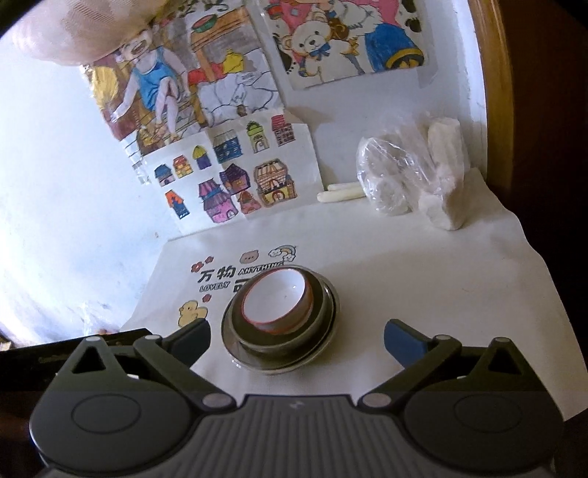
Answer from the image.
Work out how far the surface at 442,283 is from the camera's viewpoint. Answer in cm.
33.7 cm
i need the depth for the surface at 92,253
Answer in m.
0.740 m
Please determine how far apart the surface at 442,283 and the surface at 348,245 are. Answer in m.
0.175 m
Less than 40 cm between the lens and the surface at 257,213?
no
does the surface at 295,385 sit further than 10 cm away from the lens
yes
